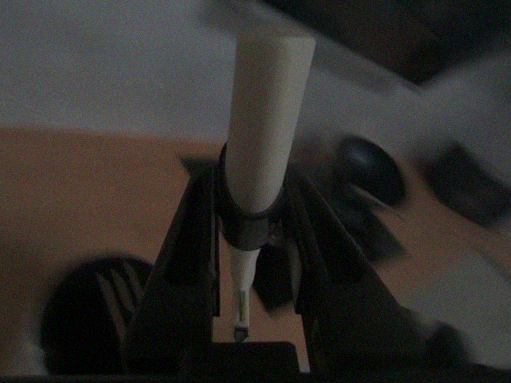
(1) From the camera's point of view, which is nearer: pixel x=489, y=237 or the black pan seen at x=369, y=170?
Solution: black pan seen at x=369, y=170
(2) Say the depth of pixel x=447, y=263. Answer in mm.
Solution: 1117
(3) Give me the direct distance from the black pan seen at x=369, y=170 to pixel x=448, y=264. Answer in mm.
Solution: 386
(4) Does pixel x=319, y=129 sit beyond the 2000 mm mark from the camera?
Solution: No
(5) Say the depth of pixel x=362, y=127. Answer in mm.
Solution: 1291
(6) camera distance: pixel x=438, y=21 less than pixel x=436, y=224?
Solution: Yes
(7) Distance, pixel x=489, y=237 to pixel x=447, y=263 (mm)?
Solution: 535
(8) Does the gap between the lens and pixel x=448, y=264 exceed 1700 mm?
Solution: No
